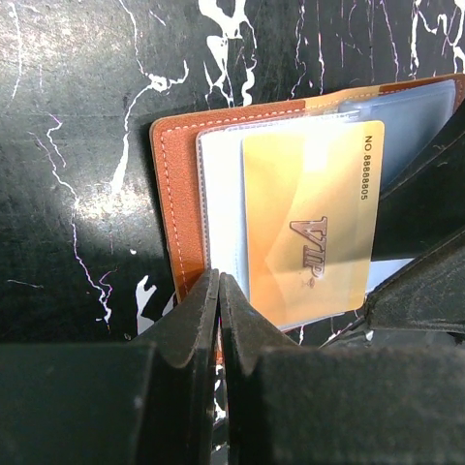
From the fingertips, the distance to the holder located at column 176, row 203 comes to 4 cm.
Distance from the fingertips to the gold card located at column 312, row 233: 4 cm.
